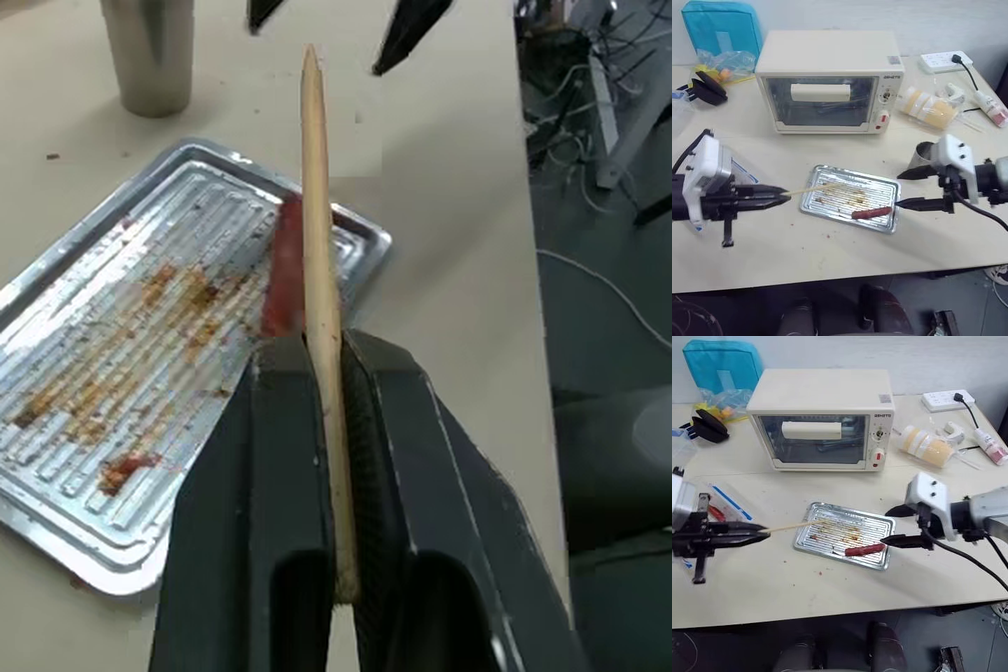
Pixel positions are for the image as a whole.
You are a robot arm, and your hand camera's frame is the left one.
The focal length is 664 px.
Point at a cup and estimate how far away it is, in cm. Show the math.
Pixel: (148, 28)
Edges: (110, 40), (194, 21)
Size in the image = sqrt((194 - 110)^2 + (40 - 21)^2) = 86 px
Actual size ≈ 5.0 cm
Distance = focal length * actual size / size in the image = 664 * 5.0 / 86 = 38.6 cm
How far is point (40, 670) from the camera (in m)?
0.205
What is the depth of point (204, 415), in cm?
26.4
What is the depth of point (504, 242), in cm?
33.4
